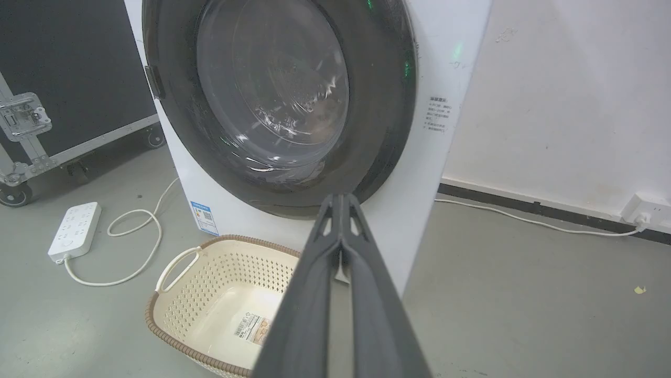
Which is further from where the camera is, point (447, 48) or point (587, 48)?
point (587, 48)

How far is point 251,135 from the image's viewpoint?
545mm

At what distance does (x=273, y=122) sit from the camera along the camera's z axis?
20.34 inches

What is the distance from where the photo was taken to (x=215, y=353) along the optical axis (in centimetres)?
51.7

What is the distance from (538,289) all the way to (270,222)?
72.6 centimetres

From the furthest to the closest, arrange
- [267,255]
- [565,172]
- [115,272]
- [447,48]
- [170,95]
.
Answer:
[565,172]
[115,272]
[267,255]
[170,95]
[447,48]

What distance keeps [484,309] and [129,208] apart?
3.817ft

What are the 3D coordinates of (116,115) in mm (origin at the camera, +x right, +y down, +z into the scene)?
(-891, -294, 1023)

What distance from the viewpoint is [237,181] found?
53.3cm

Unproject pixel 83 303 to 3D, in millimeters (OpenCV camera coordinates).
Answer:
(-615, 286, 599)

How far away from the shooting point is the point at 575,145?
0.756 meters

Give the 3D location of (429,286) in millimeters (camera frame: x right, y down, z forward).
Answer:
(252, 262, 672)

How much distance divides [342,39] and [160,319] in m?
0.552

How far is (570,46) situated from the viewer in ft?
2.119

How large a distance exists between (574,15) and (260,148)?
0.850 meters

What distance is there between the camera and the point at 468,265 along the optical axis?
72.8 centimetres

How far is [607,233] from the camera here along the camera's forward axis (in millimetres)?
828

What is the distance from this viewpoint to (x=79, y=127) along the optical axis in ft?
2.965

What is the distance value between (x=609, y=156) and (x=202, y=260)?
1.176 metres

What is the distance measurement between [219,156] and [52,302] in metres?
0.588

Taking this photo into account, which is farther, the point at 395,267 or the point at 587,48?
the point at 587,48

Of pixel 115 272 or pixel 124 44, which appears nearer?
pixel 115 272

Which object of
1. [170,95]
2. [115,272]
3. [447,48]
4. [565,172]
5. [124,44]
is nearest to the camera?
[447,48]
